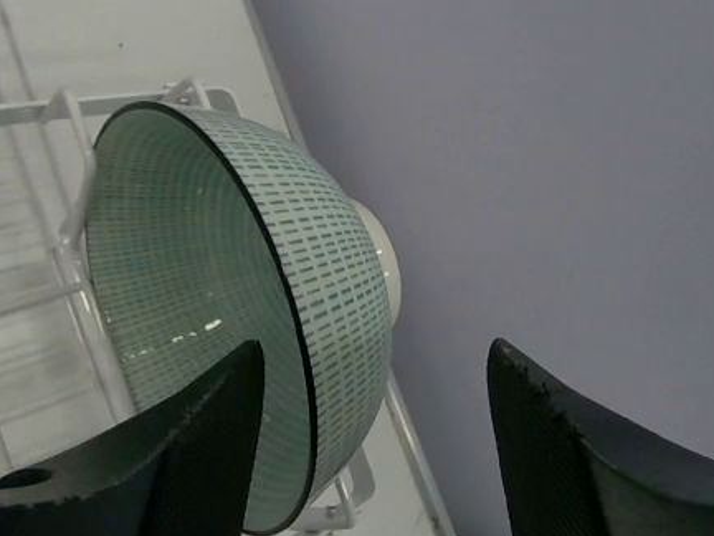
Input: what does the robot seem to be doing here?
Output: It seems to be picking up a bowl from a rack or placing it there.
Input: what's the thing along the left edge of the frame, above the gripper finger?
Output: It's part of a white wire rack.
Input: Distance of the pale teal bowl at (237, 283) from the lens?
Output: about 195 mm
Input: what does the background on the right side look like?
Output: plain grayish-purple surface
